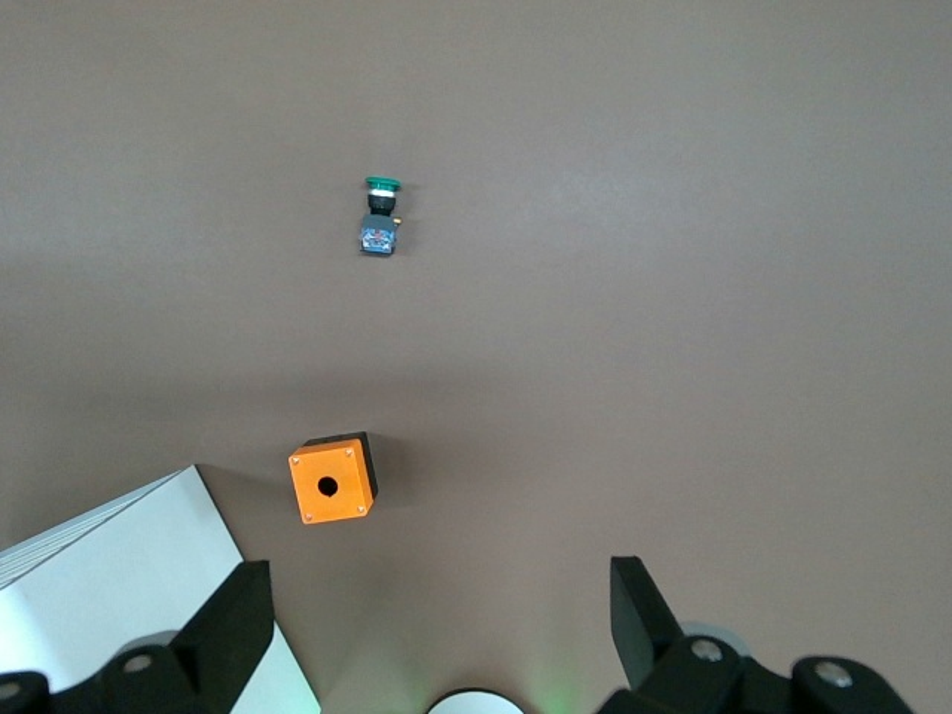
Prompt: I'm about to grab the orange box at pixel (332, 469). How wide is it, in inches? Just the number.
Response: 3.3

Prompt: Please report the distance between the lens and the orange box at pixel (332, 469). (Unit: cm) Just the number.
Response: 61.2

